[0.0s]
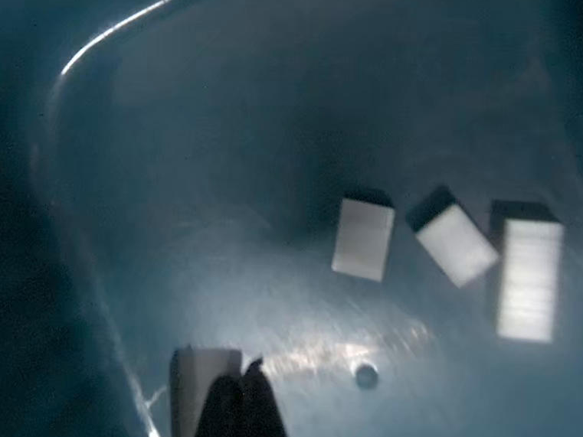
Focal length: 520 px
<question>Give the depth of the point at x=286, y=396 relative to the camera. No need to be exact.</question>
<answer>6 inches.</answer>
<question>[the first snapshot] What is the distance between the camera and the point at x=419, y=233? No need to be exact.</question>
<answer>5 inches.</answer>
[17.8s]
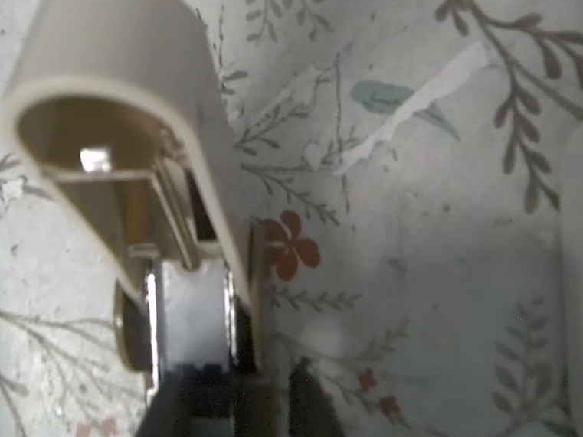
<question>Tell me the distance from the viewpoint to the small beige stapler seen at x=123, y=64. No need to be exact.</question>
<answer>2 inches.</answer>
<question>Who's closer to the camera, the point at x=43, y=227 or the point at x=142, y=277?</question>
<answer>The point at x=142, y=277.</answer>
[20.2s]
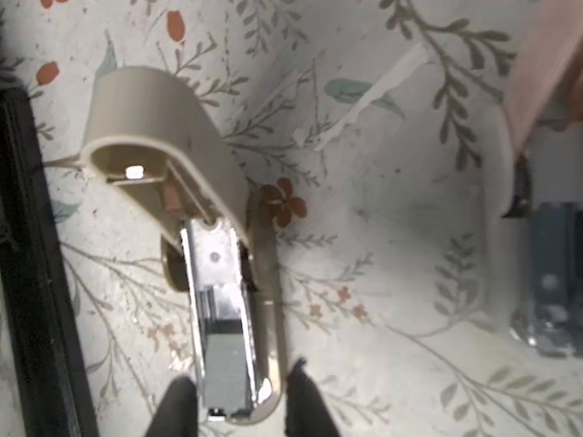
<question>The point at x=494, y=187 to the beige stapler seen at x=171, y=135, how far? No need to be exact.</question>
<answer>3 inches.</answer>
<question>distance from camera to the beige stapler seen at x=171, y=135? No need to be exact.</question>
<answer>4 inches.</answer>
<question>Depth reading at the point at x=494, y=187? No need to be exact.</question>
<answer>6 inches.</answer>
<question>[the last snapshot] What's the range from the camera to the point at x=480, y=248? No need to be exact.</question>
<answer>6 inches.</answer>
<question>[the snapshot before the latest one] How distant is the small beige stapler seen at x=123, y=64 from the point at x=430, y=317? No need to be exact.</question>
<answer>4 inches.</answer>
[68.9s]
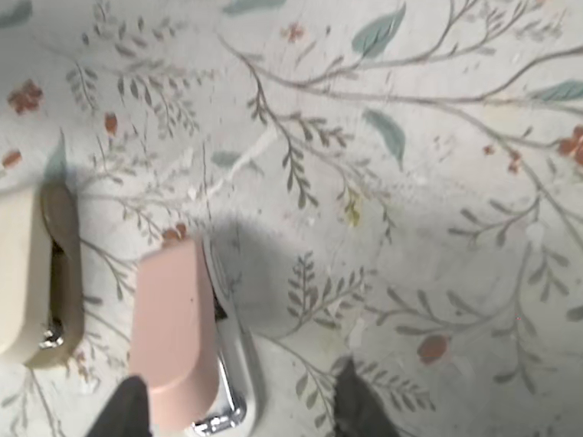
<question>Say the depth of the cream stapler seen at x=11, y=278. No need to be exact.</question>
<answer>7 inches.</answer>
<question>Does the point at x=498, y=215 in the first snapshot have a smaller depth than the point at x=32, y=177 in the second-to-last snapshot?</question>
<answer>Yes.</answer>
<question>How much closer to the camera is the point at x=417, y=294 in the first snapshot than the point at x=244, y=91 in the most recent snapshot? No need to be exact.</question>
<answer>3 inches.</answer>
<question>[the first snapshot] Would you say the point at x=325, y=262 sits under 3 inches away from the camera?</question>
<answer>No.</answer>
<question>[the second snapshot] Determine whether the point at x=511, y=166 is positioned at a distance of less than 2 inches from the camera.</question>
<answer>No.</answer>
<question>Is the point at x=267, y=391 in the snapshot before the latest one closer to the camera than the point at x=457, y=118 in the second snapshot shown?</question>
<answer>No.</answer>
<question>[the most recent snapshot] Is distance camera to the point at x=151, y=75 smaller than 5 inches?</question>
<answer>No.</answer>
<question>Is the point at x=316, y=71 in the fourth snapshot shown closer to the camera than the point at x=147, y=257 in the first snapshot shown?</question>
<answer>No.</answer>
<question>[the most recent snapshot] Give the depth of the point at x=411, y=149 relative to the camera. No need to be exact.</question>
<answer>8 inches.</answer>
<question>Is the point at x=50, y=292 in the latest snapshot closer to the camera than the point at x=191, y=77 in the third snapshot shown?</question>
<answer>No.</answer>
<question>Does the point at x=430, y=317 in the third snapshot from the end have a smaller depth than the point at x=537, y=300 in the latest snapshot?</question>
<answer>Yes.</answer>
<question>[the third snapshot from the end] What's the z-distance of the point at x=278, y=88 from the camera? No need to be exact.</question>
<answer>5 inches.</answer>
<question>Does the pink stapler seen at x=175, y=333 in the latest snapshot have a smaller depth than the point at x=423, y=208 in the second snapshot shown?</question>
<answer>No.</answer>
